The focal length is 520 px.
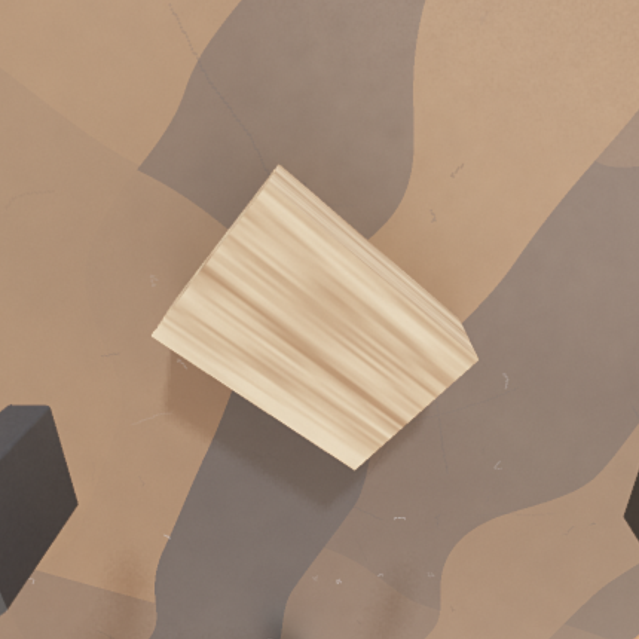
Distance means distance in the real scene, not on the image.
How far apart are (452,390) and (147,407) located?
0.356ft

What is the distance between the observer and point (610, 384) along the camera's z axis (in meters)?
0.179

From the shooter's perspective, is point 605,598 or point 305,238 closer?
point 305,238

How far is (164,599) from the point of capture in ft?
0.766

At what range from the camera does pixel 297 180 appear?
15.3 centimetres

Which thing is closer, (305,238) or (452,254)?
(305,238)

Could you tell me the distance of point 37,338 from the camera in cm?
17.7

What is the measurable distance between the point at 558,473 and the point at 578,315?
6.8cm

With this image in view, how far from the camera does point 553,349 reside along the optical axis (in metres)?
0.174

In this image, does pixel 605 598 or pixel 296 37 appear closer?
pixel 296 37

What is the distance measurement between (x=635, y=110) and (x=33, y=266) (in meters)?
0.179

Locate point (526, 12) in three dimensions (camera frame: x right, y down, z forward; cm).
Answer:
(5.2, -7.6, 13.4)

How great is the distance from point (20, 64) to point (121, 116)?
0.026 meters

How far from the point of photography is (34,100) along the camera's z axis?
0.482 ft

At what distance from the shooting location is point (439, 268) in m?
0.163

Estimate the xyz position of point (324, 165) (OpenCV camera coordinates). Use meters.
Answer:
(0.002, -0.043, 0.151)

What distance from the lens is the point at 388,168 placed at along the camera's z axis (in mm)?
151
